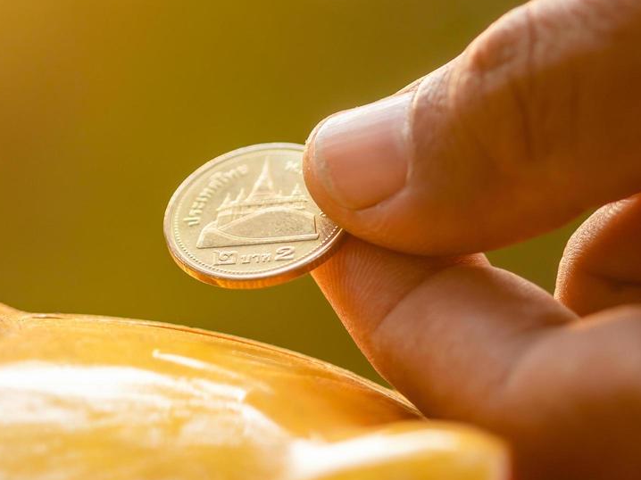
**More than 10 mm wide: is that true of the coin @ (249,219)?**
Yes.

